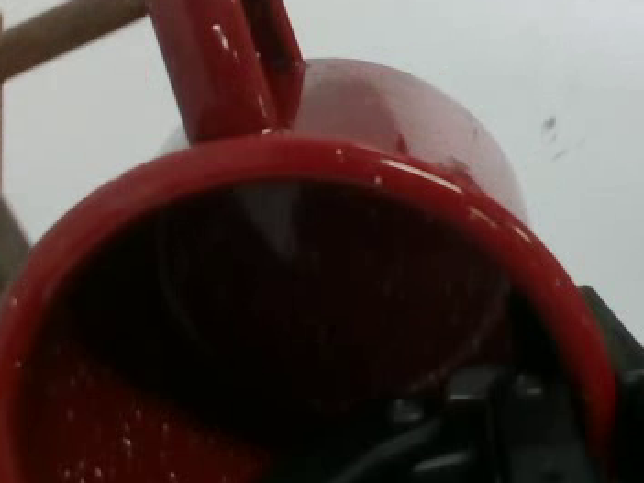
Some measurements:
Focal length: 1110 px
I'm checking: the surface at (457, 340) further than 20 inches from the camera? No.
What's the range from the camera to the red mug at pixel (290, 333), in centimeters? 22.7 centimeters.
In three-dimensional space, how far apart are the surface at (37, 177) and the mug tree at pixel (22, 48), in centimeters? 35.3 centimeters.
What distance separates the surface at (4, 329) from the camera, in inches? 6.2 inches.
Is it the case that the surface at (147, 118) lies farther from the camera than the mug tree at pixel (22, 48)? Yes.
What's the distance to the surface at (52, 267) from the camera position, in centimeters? 15.3 centimeters.
